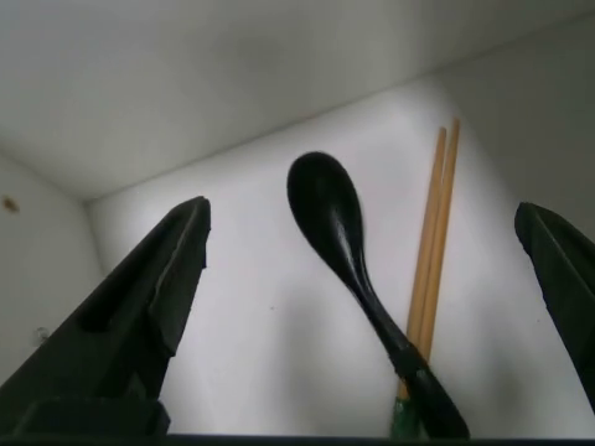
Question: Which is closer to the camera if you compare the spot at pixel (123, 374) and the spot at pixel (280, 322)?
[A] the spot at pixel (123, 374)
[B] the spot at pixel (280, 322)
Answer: [A]

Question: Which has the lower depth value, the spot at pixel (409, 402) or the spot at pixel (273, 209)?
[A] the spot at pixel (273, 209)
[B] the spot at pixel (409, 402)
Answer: [B]

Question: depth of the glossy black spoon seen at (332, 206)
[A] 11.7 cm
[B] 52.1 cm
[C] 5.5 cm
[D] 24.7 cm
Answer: [D]

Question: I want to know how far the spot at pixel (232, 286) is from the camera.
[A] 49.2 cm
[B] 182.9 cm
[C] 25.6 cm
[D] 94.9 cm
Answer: [C]

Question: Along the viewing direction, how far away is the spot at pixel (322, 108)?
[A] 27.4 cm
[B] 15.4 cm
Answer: [A]

